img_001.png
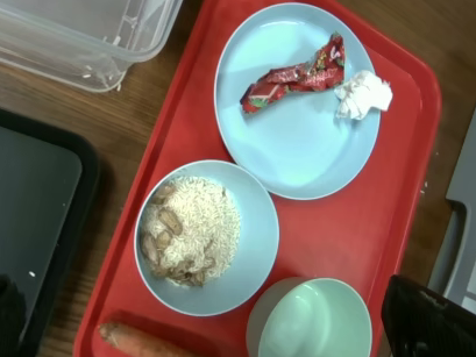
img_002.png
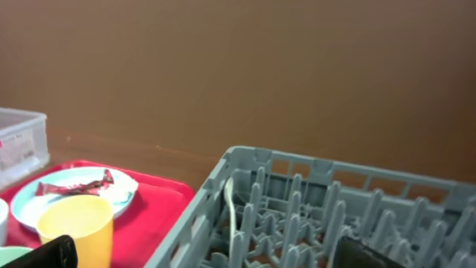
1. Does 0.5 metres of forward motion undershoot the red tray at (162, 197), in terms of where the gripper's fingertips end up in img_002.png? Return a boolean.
false
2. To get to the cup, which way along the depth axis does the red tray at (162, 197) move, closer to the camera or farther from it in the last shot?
closer
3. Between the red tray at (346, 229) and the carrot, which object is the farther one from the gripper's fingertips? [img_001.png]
the red tray
